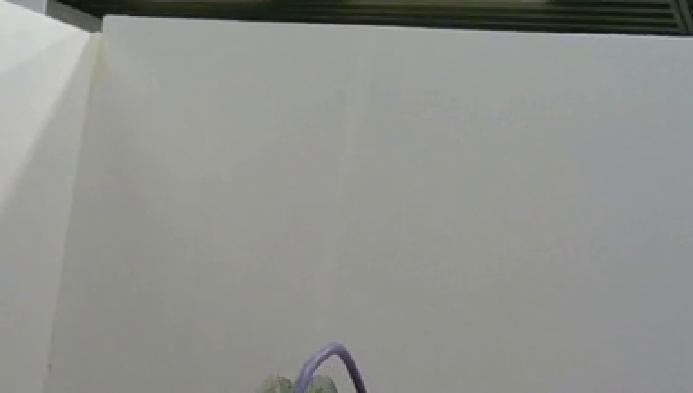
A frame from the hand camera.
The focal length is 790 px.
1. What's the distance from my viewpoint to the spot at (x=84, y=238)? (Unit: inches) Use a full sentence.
The camera is separated from the spot at (x=84, y=238) by 39.7 inches.
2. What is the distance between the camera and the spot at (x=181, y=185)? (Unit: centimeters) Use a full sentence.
Along the camera's viewing axis, the spot at (x=181, y=185) is 94.7 centimeters out.
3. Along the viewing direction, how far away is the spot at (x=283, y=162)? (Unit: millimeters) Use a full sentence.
The depth of the spot at (x=283, y=162) is 884 millimeters.
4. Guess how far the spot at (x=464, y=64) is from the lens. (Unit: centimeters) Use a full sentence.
Relative to the camera, the spot at (x=464, y=64) sits at a depth of 80.3 centimeters.
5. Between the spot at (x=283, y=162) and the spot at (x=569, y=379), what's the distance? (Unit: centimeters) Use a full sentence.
The vector from the spot at (x=283, y=162) to the spot at (x=569, y=379) has a length of 38.6 centimeters.
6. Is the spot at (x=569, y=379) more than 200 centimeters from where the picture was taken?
no
